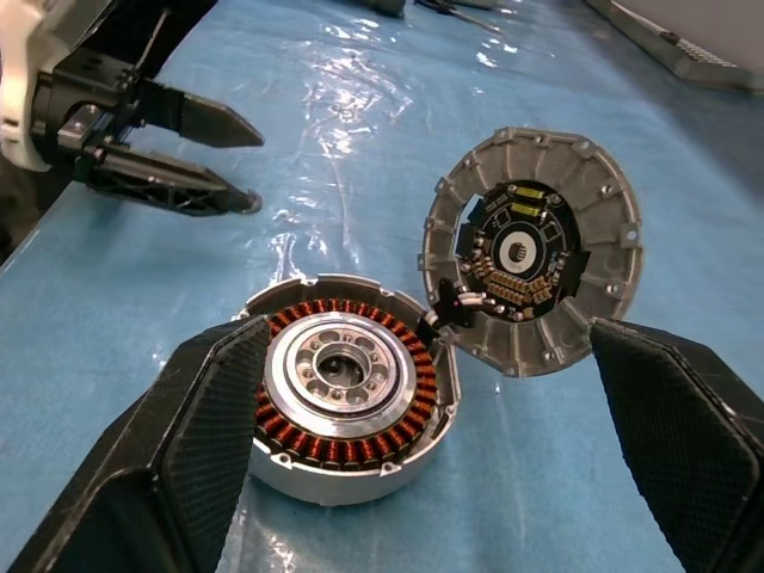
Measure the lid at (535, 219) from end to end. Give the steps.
Actual size: about 8.8 cm
Edge pixels: (516, 376), (546, 131)
Apparent size = sqrt((546 - 516)^2 + (376 - 131)^2) = 247 px
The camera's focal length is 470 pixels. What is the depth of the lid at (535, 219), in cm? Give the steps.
Distance from the camera = focal length * actual size / apparent size = 470 * 8.8 / 247 = 16.7 cm
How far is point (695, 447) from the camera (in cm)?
6.9
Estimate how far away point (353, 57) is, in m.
0.513
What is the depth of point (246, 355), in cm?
8.7
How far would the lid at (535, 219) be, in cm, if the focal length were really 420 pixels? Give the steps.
Distance from the camera = focal length * actual size / apparent size = 420 * 8.8 / 247 = 15.0 cm
